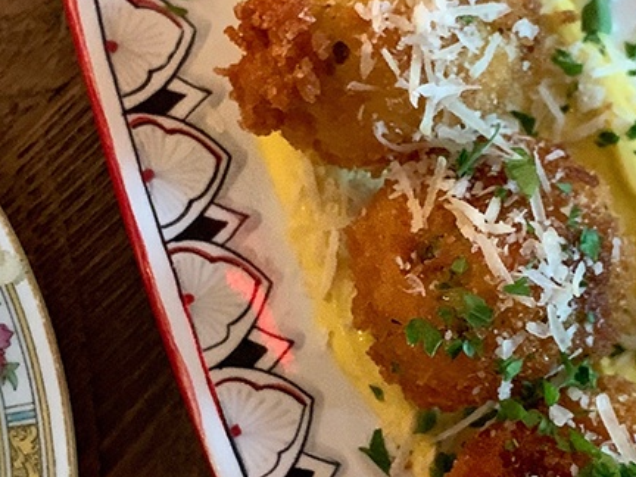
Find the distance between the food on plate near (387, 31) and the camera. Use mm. about 230 mm
